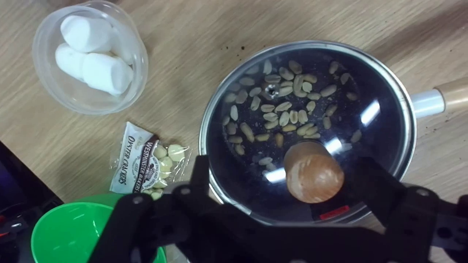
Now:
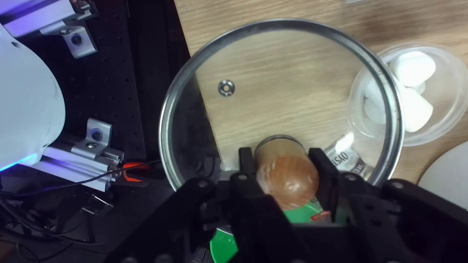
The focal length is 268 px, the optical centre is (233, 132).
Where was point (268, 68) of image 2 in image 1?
[25, 81]
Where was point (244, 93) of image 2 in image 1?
[23, 114]
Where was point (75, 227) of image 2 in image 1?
out of view
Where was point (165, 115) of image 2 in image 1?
out of view
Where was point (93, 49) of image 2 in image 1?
out of view
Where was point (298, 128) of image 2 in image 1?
[87, 126]
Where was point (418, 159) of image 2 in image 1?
hidden
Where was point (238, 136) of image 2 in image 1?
[45, 157]
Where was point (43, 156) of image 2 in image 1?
out of view
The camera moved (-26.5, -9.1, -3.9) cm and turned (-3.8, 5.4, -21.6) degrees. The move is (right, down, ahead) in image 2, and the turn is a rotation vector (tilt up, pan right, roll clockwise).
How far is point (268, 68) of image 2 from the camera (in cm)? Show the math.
Match in image 1: (25, 81)
Lens distortion: small
With the camera's turn undone = (25, 81) rotated by (3.8, -5.4, 21.6) degrees = (17, -29)
Parallax in x = 17 - 268 = -251 px
Pixels from centre = 17 - 233 = -216 px
Depth = (focal length · move right - pixels from centre · move ahead) / parallax = (268 · (-26.5) - (-216) · (-3.9)) / (-251) = (-7102 - 842.4) / (-251) = -7944.4 / (-251) = 31.7 cm
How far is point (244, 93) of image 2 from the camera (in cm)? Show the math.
Match in image 1: (23, 114)
Lens distortion: small
With the camera's turn undone = (23, 114) rotated by (3.8, -5.4, 21.6) degrees = (3, 5)
Parallax in x = 3 - 244 = -241 px
Pixels from centre = 3 - 233 = -230 px
Depth = (focal length · move right - pixels from centre · move ahead) / parallax = (268 · (-26.5) - (-230) · (-3.9)) / (-241) = (-7102 - 897) / (-241) = -7999 / (-241) = 33.2 cm
